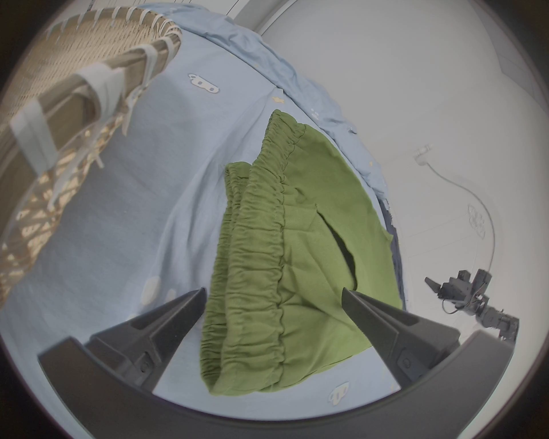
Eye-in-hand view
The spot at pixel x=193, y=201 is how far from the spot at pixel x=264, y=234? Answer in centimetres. 5.3 centimetres
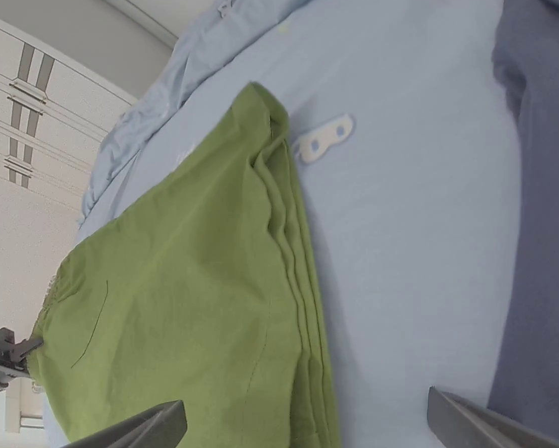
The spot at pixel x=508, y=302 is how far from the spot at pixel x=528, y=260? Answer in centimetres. 1.6 centimetres
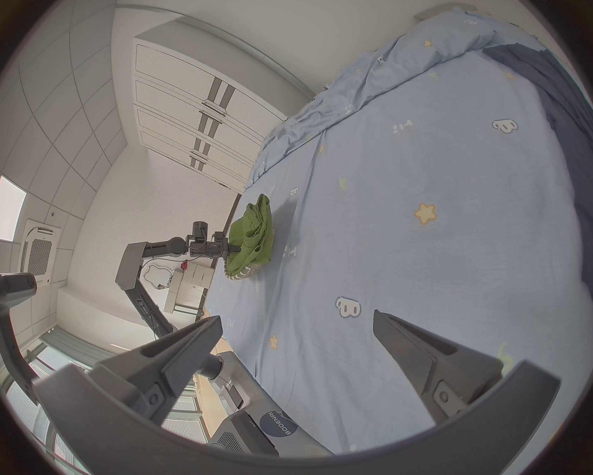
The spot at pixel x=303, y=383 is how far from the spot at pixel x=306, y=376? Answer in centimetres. 1.8 centimetres
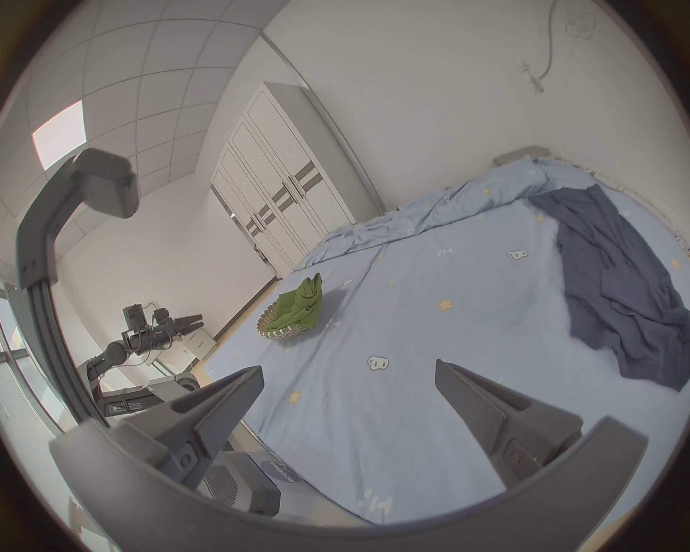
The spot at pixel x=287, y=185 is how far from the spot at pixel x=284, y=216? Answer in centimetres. 37.1 centimetres
